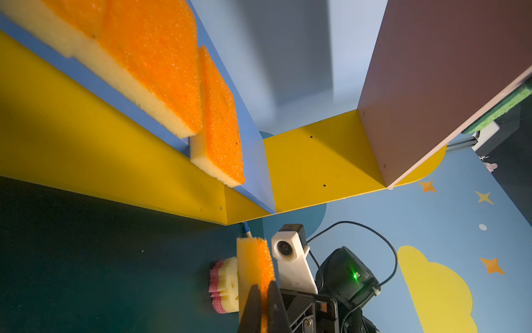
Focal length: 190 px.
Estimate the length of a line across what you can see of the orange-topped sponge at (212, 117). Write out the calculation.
Actual size ~ 12.3 cm
Edges: (204, 46), (219, 179)
Size in the image = sqrt((219 - 204)**2 + (179 - 46)**2) = 134 px
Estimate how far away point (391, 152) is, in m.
0.349
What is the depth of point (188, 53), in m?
0.143
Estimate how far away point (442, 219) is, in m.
0.738
